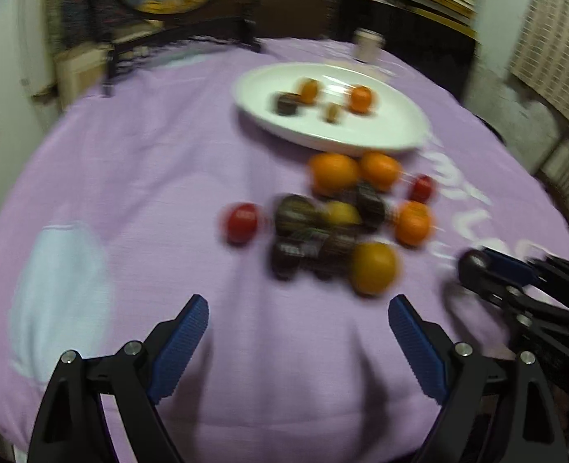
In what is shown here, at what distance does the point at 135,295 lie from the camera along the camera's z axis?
15.5cm

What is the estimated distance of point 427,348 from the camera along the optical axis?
71mm

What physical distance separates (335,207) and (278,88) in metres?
0.24

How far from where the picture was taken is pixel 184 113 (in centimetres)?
29.3

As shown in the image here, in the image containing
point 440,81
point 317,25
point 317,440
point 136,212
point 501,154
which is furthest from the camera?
point 440,81

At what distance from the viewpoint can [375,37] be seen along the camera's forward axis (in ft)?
1.51

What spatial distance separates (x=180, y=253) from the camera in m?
0.18

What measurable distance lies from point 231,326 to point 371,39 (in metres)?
0.66

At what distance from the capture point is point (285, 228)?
0.18 m

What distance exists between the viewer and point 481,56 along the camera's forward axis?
0.95 meters

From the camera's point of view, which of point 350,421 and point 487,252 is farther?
point 487,252

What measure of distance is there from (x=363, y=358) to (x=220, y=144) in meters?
0.24

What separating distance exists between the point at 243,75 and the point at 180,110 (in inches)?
6.29

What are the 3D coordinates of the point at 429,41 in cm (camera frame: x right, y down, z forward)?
(105.8, -141.2, 124.7)

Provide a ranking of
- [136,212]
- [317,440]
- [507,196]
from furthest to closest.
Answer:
[507,196]
[136,212]
[317,440]

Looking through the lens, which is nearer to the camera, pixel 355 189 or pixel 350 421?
pixel 350 421

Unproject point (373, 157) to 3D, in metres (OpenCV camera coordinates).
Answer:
(0.084, -0.071, 0.224)

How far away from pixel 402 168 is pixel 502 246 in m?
0.15

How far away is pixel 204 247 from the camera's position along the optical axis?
183 mm

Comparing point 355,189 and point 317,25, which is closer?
point 355,189

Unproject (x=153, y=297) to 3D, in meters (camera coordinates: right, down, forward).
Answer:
(-0.092, 0.046, 0.156)

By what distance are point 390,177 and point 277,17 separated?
121.1 cm

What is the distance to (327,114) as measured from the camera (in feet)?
0.93
